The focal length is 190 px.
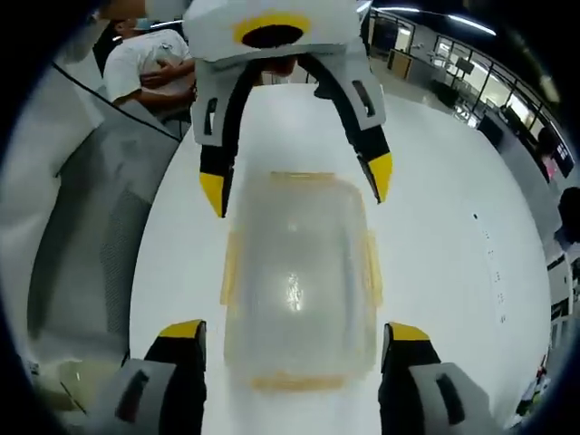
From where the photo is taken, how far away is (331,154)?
0.968ft

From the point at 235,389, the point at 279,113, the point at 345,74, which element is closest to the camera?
the point at 345,74

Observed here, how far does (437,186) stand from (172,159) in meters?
0.51

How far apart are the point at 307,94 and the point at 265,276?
1.556ft

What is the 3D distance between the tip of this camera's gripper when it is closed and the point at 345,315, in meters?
0.08

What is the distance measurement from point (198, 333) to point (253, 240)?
5.92 inches

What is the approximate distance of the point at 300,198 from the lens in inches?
10.02

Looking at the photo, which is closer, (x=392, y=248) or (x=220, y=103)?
(x=220, y=103)

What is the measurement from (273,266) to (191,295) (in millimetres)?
106

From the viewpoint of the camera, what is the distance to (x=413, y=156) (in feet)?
1.00

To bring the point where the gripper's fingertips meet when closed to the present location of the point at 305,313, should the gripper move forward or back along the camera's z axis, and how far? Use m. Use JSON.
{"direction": "forward", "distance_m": 0.060}

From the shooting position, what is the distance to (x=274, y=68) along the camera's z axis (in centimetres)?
10.9

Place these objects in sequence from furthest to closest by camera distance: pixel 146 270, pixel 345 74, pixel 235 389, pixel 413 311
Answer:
pixel 146 270
pixel 413 311
pixel 235 389
pixel 345 74

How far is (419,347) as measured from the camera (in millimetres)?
61

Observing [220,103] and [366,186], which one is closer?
[220,103]

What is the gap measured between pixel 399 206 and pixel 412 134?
25.3 centimetres

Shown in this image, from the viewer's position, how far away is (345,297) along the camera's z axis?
194 millimetres

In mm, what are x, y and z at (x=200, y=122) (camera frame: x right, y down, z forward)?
(-62, -74, 106)

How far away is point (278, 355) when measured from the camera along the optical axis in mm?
167

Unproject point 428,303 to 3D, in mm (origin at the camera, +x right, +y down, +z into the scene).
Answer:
(175, 93, 184)

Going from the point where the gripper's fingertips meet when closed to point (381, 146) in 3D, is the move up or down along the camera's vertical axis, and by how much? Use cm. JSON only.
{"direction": "up", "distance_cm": 11.3}

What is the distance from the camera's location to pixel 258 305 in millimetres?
192

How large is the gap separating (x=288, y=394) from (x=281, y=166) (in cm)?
30.5

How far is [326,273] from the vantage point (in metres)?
0.21

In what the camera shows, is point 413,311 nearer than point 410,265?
Yes

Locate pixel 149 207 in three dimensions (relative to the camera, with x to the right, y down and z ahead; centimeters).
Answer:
(-25.6, -4.1, 27.6)

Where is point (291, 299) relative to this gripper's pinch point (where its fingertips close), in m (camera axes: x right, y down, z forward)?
(-0.011, 0.019, 0.067)
